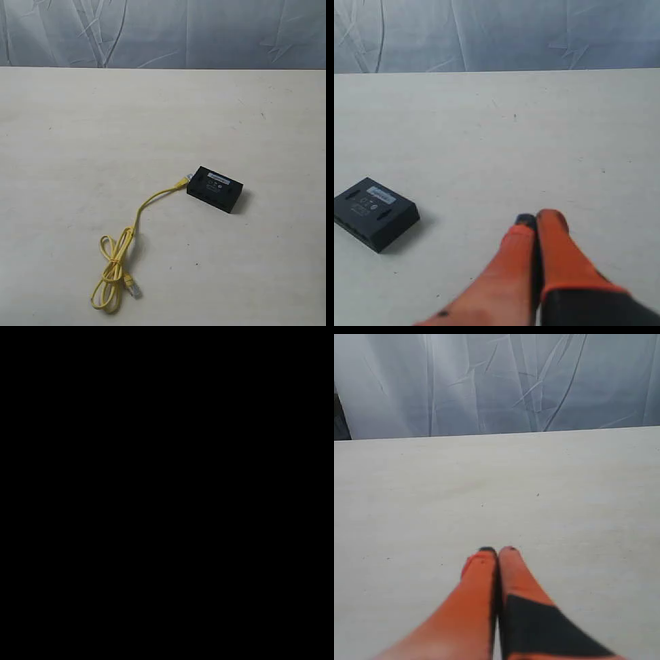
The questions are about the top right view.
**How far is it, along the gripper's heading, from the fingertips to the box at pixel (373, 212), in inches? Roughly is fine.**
8 inches

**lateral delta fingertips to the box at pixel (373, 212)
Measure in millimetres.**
161 millimetres left

